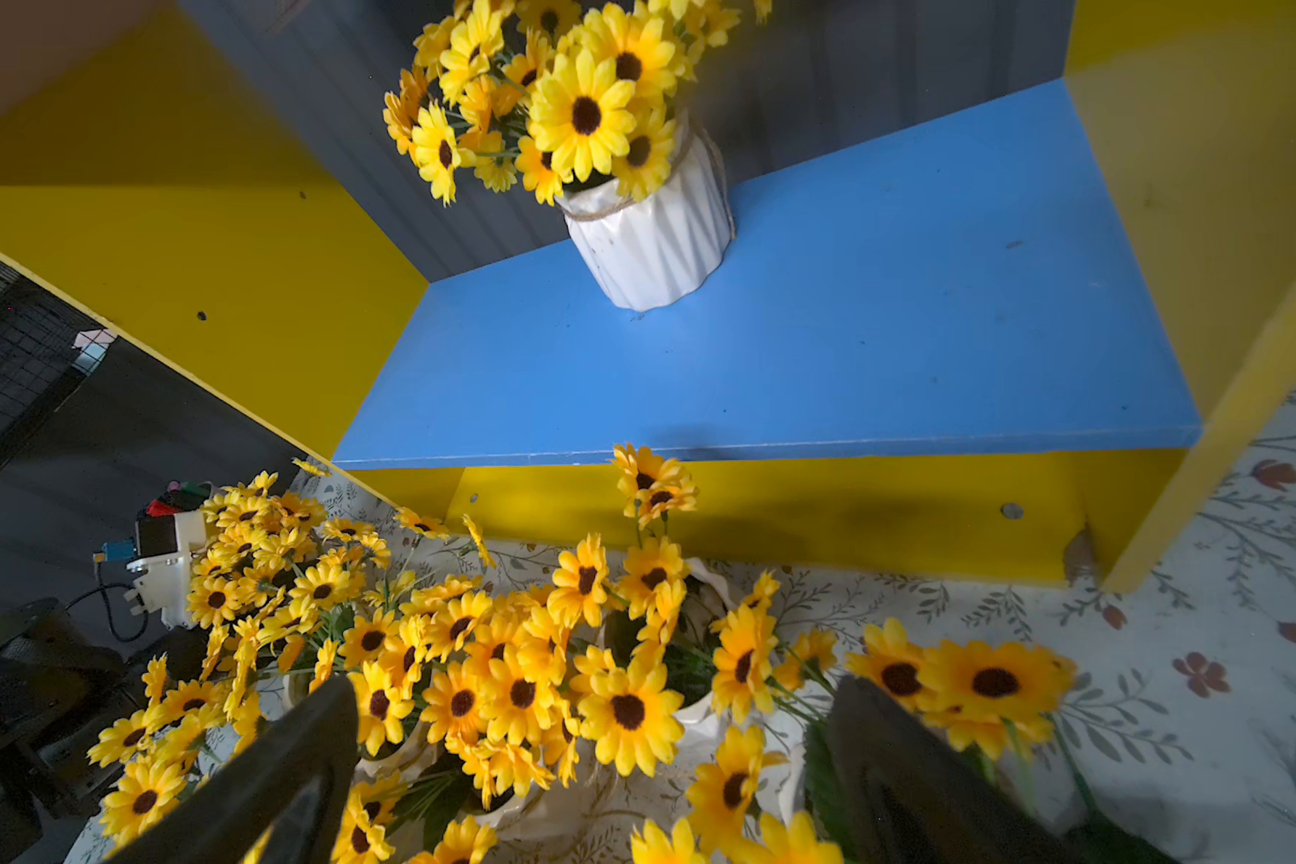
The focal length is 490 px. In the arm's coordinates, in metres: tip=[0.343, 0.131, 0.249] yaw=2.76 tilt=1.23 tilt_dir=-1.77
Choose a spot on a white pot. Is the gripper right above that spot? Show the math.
White pot: pixel (649, 246)
Where the gripper would land: (738, 779)
Offset right in the picture: about 0.003 m
Offset up in the picture: about 0.228 m
Picture right, in the arm's axes = (cos(yaw), sin(yaw)) = (cos(2.76), sin(2.76)) = (-0.928, 0.372)
Picture up, in the arm's axes = (-sin(yaw), cos(yaw)) = (-0.372, -0.928)
Move = offset right * picture right + offset up * picture up = 0.003 * (-0.928, 0.372) + 0.228 * (-0.372, -0.928) = (-0.088, -0.210) m
New position = tip + move = (0.343, 0.131) + (-0.088, -0.210) = (0.255, -0.079) m
Length of the move = sqrt((-0.088)^2 + (-0.210)^2) = 0.228 m
Lined up (within 0.02 m)? 0.228 >= 0.02, so no
